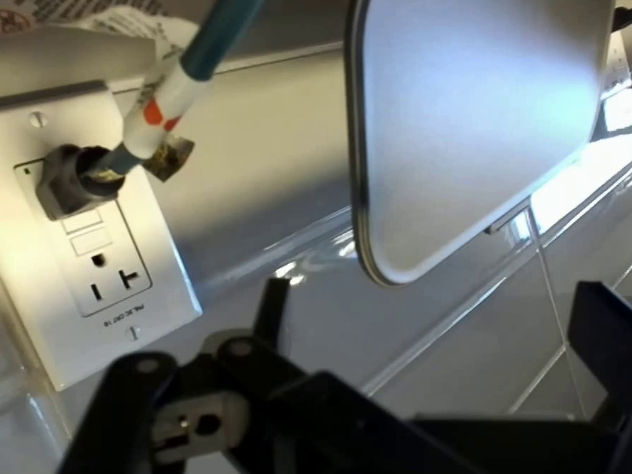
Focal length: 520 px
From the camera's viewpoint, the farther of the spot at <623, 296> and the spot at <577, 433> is the spot at <623, 296>.
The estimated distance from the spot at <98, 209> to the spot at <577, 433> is 186 mm.
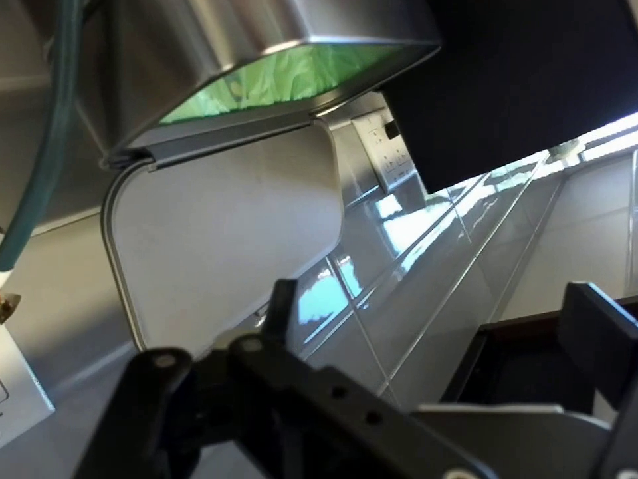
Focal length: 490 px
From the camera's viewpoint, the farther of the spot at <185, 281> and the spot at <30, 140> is the spot at <30, 140>.
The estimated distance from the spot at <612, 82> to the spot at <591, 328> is 372 mm.
